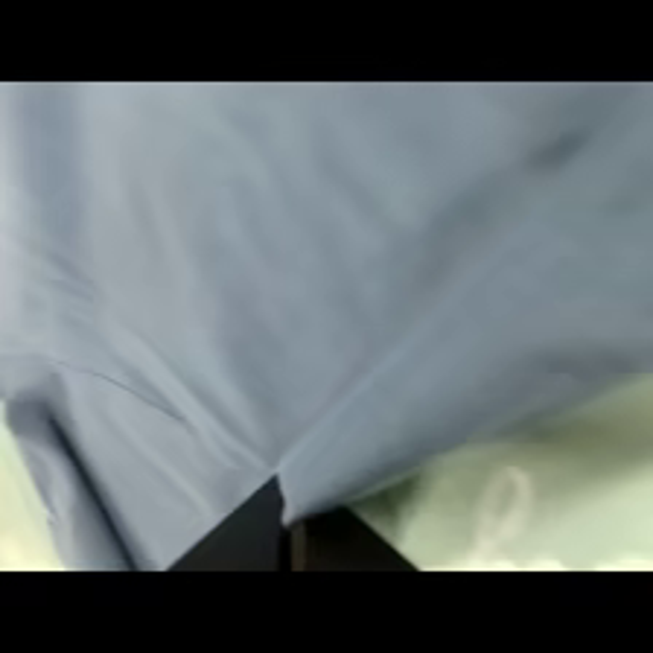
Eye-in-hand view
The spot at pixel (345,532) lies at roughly 0.148 metres from the camera.
